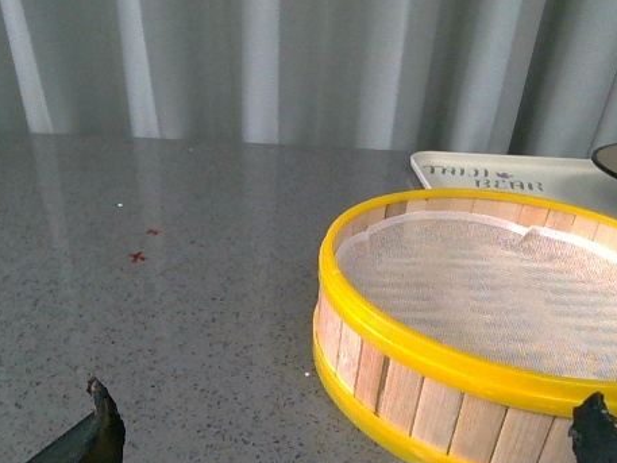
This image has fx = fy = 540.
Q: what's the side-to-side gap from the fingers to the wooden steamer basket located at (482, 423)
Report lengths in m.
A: right by 0.068m
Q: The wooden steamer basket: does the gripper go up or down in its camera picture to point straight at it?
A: down
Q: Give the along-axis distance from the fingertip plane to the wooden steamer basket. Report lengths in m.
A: 0.090m
